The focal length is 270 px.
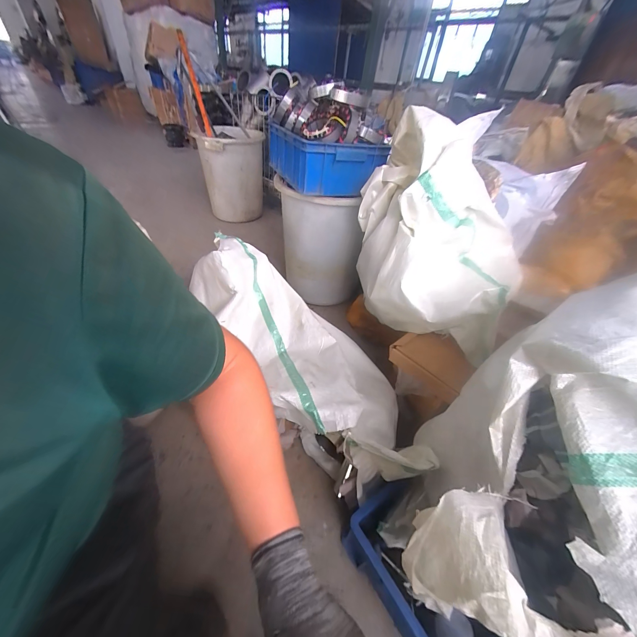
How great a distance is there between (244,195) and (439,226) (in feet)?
4.202

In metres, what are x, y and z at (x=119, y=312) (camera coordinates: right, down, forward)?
(-0.134, -0.004, 0.183)

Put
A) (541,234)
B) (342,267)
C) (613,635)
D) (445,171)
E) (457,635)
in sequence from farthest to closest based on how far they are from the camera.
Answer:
(541,234), (342,267), (445,171), (457,635), (613,635)

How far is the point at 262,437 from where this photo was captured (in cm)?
32.7

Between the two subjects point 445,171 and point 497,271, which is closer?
point 445,171

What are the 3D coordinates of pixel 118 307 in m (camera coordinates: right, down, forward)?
(-0.134, -0.007, 0.182)

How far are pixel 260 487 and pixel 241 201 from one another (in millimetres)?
1583

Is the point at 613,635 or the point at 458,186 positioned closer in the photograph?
the point at 613,635

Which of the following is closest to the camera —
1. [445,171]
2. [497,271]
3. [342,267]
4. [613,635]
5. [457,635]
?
[613,635]

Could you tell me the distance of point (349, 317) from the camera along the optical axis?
1133 millimetres

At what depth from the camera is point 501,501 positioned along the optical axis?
0.325 m

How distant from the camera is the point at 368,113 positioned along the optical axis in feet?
2.840

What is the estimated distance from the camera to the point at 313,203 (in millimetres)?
854

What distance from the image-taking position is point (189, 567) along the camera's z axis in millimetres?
542

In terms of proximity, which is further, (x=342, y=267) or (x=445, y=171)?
(x=342, y=267)

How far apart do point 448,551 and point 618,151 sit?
1.474m

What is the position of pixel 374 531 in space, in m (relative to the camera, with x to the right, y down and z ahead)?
(0.119, 0.446, 0.572)

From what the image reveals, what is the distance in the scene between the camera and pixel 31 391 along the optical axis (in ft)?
0.463

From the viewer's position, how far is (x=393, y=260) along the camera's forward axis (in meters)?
0.643

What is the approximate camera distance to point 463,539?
0.262 meters

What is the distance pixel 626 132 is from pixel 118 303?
182.7 centimetres

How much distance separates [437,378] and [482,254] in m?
0.335

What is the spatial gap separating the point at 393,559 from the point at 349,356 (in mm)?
440
